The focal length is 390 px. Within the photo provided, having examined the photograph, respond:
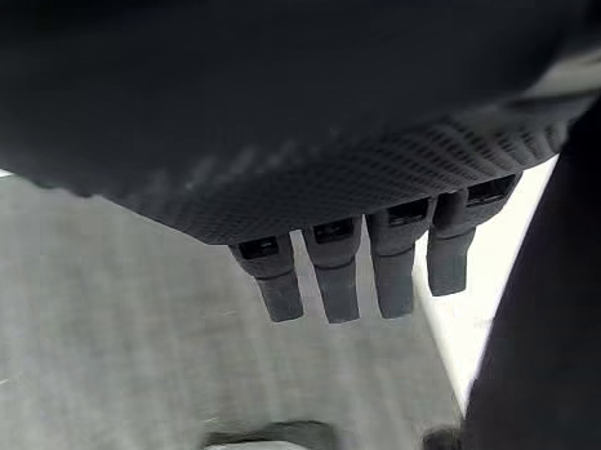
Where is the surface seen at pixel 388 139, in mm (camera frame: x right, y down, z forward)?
(14, -14, 64)

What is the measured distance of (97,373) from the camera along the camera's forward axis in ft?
1.773

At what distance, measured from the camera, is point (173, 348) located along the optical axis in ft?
1.838

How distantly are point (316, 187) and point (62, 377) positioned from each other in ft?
1.996

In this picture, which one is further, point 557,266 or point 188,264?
point 188,264

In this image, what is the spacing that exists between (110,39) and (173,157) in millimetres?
19

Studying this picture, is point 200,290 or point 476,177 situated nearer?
point 476,177

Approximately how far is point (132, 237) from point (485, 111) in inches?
22.99

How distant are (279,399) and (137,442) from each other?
20.6cm

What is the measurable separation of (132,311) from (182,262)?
0.098 m

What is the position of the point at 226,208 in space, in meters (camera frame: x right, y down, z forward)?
(-0.014, -0.003, 0.075)

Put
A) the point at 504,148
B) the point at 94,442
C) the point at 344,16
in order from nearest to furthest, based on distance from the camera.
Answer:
the point at 344,16, the point at 504,148, the point at 94,442

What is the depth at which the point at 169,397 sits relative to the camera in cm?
54.9

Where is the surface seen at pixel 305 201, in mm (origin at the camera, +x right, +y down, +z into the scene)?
(1, -4, 76)

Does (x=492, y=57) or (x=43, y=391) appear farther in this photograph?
(x=43, y=391)

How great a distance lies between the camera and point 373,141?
0.064 meters

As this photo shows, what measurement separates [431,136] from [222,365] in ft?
1.855

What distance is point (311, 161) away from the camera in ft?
0.218

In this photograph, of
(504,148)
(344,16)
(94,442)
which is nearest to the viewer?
(344,16)

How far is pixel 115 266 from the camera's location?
1.856 ft

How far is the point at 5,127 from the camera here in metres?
0.052

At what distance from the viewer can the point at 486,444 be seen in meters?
0.082

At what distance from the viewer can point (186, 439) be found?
0.544 metres
